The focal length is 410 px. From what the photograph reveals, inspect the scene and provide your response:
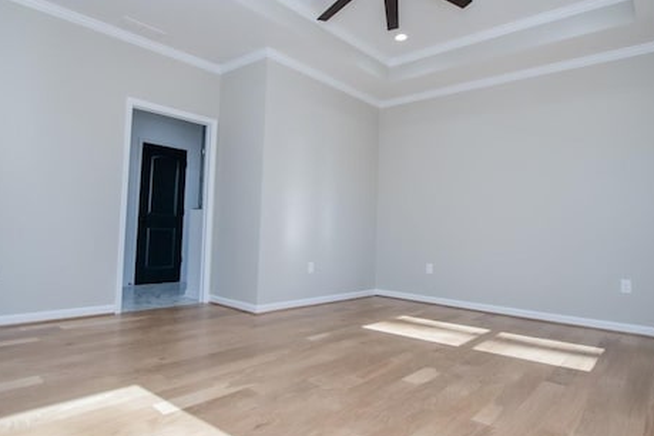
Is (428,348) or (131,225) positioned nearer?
(428,348)

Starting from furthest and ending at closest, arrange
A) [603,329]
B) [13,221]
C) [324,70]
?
1. [324,70]
2. [603,329]
3. [13,221]

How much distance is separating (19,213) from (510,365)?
3600mm

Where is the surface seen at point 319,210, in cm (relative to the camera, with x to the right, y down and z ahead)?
(-9, -9, 451)

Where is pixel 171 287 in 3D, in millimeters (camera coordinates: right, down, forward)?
(-2069, 913, 5358)

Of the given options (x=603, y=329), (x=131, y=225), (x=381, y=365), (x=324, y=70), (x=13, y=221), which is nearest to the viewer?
(x=381, y=365)

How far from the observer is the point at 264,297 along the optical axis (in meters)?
3.88

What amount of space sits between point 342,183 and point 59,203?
2840 millimetres

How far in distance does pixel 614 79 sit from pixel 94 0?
4407 millimetres

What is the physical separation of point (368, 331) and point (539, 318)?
5.92ft

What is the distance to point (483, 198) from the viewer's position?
14.5ft

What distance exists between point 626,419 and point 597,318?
6.98 ft

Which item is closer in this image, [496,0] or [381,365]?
[381,365]

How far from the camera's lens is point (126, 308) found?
3.82 m

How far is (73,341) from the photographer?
105 inches

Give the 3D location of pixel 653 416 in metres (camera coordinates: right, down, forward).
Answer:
(1.46, 0.89, 1.92)

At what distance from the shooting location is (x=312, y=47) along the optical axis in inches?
150

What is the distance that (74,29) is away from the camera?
10.7ft

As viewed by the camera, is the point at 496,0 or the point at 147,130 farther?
the point at 147,130

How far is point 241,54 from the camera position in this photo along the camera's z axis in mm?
4014

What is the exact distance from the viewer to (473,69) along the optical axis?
4153 millimetres

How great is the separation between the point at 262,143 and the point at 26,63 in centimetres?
195

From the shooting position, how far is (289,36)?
358 cm
